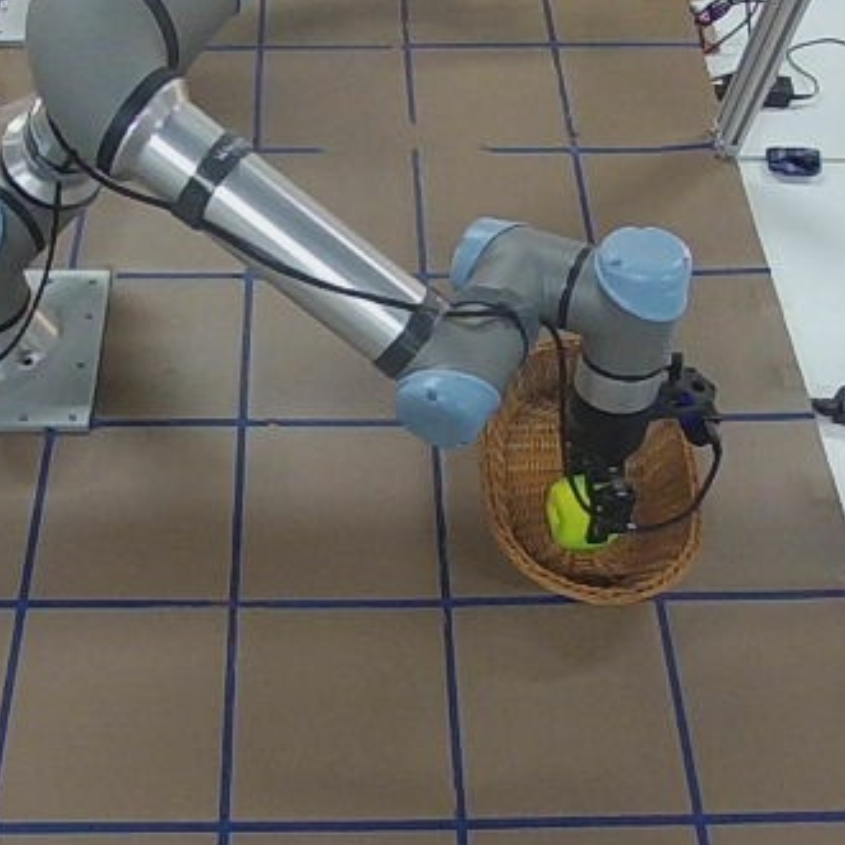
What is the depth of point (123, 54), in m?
0.697
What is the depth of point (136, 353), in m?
1.235
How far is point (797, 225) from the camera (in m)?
1.446
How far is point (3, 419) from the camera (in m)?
1.178
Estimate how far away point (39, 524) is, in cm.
111.7
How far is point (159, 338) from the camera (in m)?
1.253
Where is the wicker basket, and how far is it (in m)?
(527, 445), 1.144 m
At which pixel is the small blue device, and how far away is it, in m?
(782, 159), 1.498 m
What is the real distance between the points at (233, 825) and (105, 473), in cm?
44.4
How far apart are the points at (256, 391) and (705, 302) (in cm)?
61.5
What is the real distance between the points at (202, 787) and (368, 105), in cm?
104.5
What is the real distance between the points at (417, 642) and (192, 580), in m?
0.265
